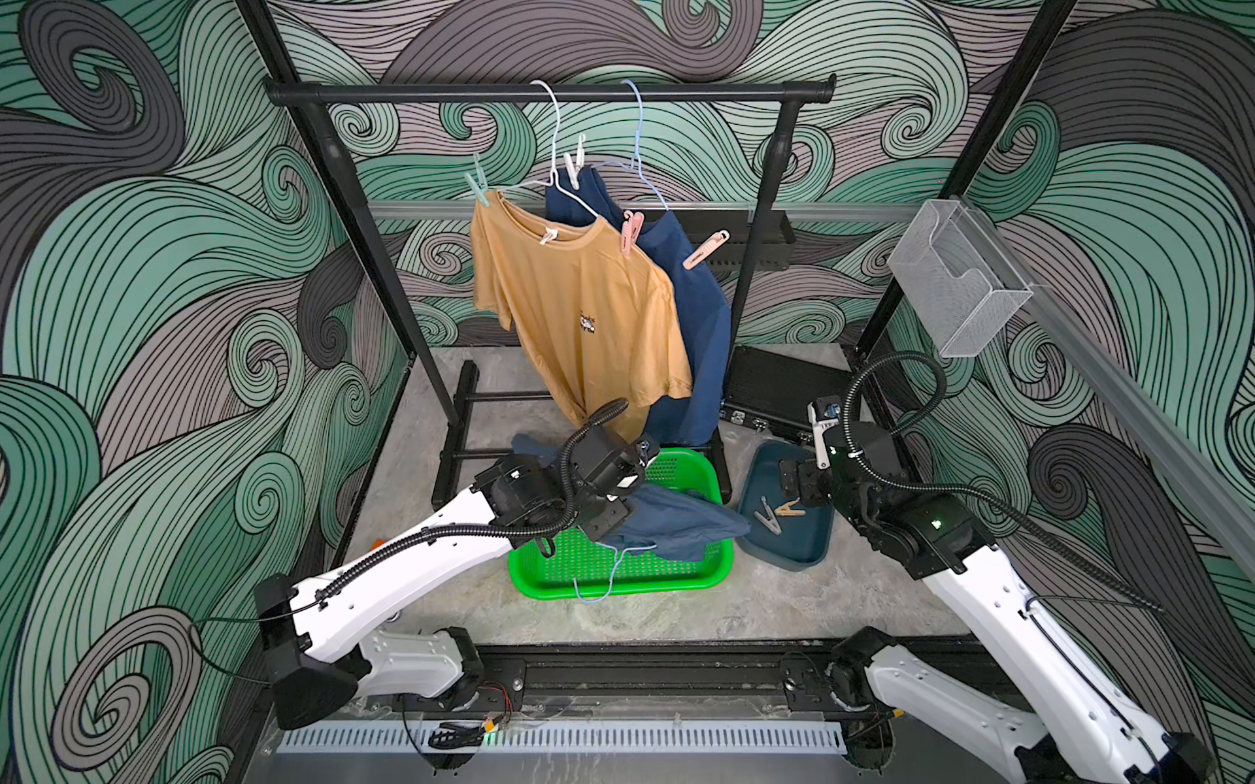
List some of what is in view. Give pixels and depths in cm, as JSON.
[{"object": "white grey clothespin", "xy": [769, 519], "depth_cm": 91.9}, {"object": "black base rail", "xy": [579, 681], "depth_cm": 76.2}, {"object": "dark navy t-shirt", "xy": [663, 238], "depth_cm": 64.0}, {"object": "pink white clothespin", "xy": [708, 247], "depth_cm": 58.3}, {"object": "black clothes rack", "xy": [453, 454], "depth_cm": 98.8}]
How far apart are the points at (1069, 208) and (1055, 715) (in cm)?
69.2
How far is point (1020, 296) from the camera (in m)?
0.76
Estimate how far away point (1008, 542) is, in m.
0.83
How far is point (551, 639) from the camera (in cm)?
79.5
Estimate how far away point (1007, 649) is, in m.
0.42
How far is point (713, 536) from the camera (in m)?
0.80
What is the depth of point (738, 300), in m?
0.80
